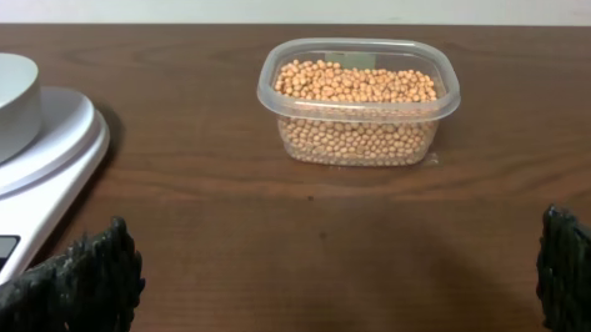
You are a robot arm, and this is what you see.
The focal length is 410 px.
Input: In a 1x2 grid whose cells are indexed by increasing x, which cell contains the scale at (1, 207), column 0 or column 1?
Output: column 0
Input: If the camera swivels sideways, in which direction, left or right, does the scale at (1, 207) get centred before it is lost?
Output: left
